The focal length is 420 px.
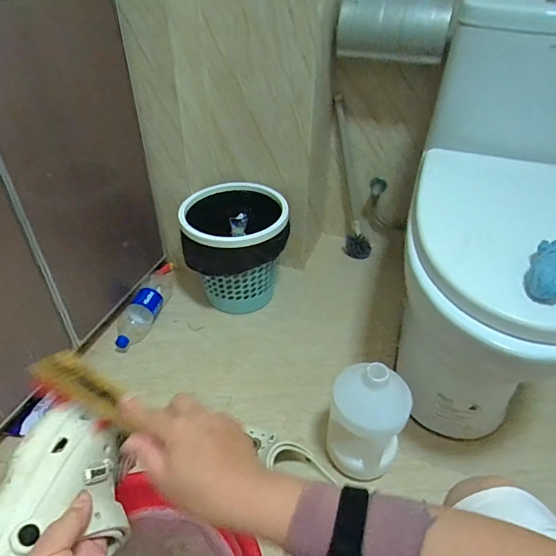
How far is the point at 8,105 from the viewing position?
0.851 metres

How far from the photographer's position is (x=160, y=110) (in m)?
0.967

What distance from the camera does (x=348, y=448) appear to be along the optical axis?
0.784 meters

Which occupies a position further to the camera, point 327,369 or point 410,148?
point 410,148

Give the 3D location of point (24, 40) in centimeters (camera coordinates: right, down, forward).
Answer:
(-48.8, -45.6, 81.2)

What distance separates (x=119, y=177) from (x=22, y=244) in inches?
12.43

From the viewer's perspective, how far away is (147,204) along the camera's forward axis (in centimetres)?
110.6

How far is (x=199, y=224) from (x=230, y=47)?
0.439m

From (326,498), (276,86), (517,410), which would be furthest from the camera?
(276,86)

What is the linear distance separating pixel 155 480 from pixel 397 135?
3.399 ft

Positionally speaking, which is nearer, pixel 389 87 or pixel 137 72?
pixel 137 72

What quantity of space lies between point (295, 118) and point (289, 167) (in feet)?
0.417

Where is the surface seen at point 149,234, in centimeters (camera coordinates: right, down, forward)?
(-34.7, -11.8, 113.9)

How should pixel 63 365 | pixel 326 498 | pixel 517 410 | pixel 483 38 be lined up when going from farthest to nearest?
pixel 483 38
pixel 517 410
pixel 63 365
pixel 326 498

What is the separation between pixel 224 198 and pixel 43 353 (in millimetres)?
579

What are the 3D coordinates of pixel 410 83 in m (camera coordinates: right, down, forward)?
(0.316, -0.461, 1.002)

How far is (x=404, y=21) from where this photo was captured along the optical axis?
2.943ft

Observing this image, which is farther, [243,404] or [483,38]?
[483,38]

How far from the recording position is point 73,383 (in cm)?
39.5

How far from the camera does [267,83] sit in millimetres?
983

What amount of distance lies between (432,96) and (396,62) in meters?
0.120

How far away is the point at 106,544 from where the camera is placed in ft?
1.215

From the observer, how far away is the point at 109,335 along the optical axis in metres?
1.047
